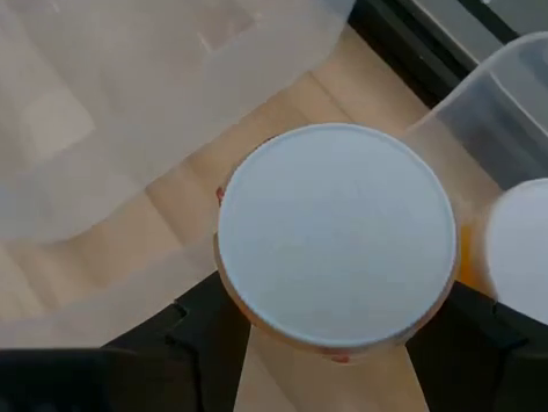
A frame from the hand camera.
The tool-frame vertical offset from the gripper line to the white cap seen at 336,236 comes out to 2.7 centimeters up.
